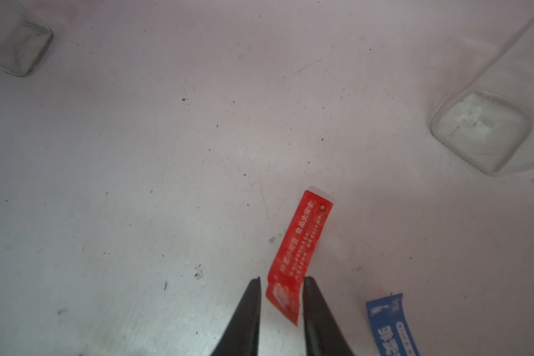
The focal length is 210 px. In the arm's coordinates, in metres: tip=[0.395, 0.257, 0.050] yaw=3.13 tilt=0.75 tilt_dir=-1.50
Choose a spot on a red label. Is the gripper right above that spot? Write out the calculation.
Red label: pixel (299, 243)
Spot straight below the gripper: (288, 275)
Gap right in the picture ~ 0.007 m
Gap up in the picture ~ 0.019 m
Picture right, in the arm's axes = (cos(yaw), sin(yaw)) = (cos(3.13), sin(3.13)) = (-1.000, 0.012)
Picture up, in the arm's axes = (-sin(yaw), cos(yaw)) = (-0.012, -1.000)
Move = gap right * picture right + gap up * picture up = 0.007 * (-1.000, 0.012) + 0.019 * (-0.012, -1.000) = (-0.007, -0.019) m
Target = tip + move = (0.395, 0.257) + (-0.007, -0.019) = (0.388, 0.238) m
Distance to move = sqrt((-0.007)**2 + (-0.019)**2) = 0.02025 m
Lined up (within 0.02 m)? 0.02025 >= 0.02, so no
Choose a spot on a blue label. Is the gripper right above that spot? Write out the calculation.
Blue label: pixel (390, 325)
Spot straight below the gripper: (288, 275)
Gap right in the picture ~ 0.060 m
Gap up in the picture ~ -0.023 m
Picture right, in the arm's axes = (cos(yaw), sin(yaw)) = (cos(3.13), sin(3.13)) = (-1.000, 0.012)
Picture up, in the arm's axes = (-sin(yaw), cos(yaw)) = (-0.012, -1.000)
Move = gap right * picture right + gap up * picture up = 0.060 * (-1.000, 0.012) + (-0.023) * (-0.012, -1.000) = (-0.060, 0.024) m
Target = tip + move = (0.395, 0.257) + (-0.060, 0.024) = (0.335, 0.281) m
Distance to move = sqrt((-0.060)**2 + 0.024**2) = 0.065 m
Lined up (within 0.02 m)? 0.065 >= 0.02, so no
